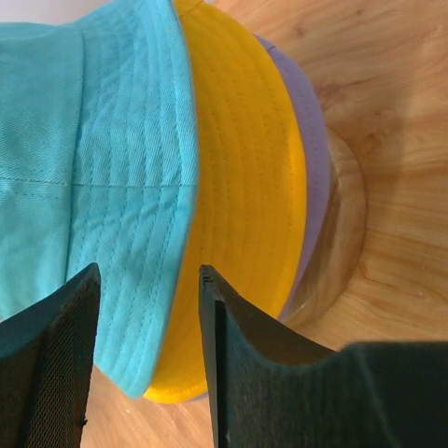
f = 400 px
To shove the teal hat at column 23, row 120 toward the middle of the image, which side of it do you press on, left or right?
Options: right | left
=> left
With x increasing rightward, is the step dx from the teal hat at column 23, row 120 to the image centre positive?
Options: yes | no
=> yes
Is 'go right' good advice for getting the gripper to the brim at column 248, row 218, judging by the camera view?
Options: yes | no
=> yes
